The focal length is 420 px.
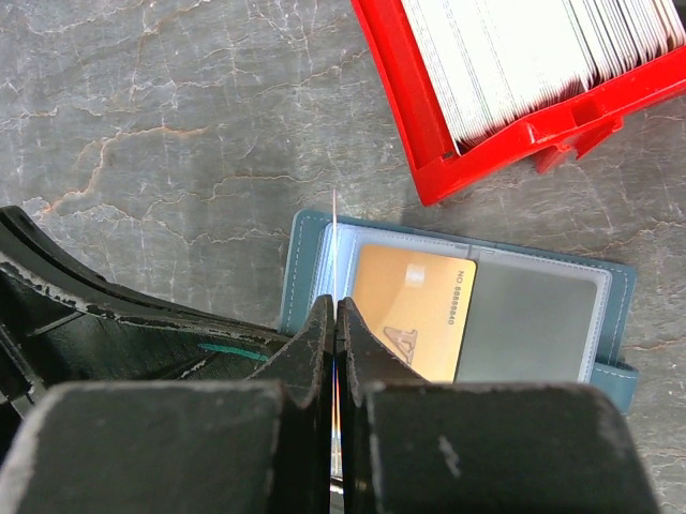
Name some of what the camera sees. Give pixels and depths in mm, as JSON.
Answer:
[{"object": "open card holder", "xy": [303, 278], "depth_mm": 174}, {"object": "red bin", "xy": [411, 107], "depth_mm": 179}]

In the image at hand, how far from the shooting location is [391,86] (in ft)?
0.593

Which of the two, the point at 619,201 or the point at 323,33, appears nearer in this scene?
the point at 619,201

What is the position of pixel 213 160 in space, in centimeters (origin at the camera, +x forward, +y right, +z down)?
(24.8, -7.5, -5.8)

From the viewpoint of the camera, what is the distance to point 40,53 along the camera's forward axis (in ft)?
0.949

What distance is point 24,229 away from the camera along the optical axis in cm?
14.1

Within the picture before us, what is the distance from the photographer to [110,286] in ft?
0.516

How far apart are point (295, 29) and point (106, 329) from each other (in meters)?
0.183

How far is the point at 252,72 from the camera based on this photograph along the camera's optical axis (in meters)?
0.238

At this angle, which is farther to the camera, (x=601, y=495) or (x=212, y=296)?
(x=212, y=296)

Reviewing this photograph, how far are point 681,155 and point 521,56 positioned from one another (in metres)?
0.092

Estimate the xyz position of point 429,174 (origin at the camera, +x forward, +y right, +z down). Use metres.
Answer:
(0.170, 0.036, -0.034)

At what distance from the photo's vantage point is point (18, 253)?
0.408 ft

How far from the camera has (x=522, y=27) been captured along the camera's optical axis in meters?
0.143

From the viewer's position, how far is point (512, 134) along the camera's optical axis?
0.421 ft

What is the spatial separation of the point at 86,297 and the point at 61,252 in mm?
34

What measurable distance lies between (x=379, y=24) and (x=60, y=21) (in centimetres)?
24.1

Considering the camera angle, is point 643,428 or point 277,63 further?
point 277,63
